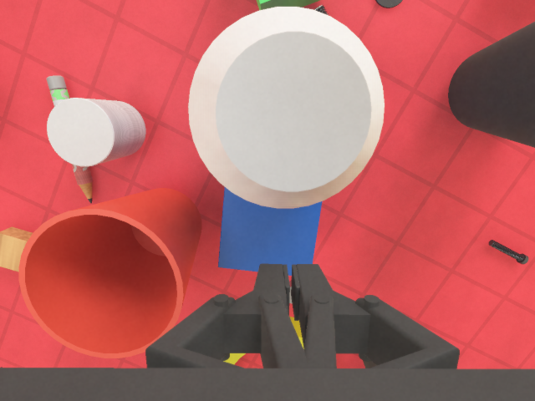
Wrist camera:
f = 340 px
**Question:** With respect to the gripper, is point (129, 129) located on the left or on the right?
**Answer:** left

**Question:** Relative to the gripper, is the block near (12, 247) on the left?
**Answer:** yes

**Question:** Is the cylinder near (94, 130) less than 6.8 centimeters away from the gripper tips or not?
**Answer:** no

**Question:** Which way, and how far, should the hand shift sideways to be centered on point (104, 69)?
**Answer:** left: 12.1 centimeters

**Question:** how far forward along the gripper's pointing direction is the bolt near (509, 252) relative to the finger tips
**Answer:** 11.6 centimeters

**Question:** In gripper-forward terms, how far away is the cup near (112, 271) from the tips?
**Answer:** 8.8 centimeters

